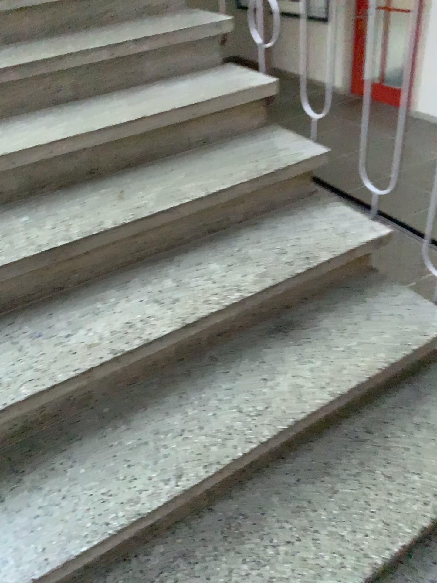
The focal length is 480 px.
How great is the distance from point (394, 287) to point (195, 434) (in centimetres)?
78

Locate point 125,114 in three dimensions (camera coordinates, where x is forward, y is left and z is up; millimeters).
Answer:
(1544, 294, 545)

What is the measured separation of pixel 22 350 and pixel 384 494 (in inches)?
37.3

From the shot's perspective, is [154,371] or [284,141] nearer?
[154,371]

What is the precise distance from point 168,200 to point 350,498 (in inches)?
36.3

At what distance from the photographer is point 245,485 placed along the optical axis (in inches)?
47.6

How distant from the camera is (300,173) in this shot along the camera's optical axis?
1.61m

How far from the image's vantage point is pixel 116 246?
4.57 ft

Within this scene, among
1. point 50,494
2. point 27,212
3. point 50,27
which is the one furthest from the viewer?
point 50,27

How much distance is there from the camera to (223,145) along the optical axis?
5.61 ft

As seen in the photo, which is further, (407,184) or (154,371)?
(407,184)

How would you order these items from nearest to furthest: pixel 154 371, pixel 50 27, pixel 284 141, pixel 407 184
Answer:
pixel 154 371, pixel 284 141, pixel 50 27, pixel 407 184

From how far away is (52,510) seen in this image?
1.04 m

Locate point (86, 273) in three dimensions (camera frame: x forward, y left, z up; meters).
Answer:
(1.39, 0.38, 0.03)

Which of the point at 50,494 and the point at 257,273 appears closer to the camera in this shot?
the point at 50,494

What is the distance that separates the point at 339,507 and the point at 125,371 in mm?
614

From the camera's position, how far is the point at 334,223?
1558 millimetres

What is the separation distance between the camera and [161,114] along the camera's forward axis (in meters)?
1.55

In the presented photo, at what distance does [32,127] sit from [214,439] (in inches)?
44.4

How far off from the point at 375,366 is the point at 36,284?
3.07 feet

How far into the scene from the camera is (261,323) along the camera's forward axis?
1434mm

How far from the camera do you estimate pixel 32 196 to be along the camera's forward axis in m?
1.51

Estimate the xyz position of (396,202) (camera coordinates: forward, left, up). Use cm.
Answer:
(433, -159, 74)
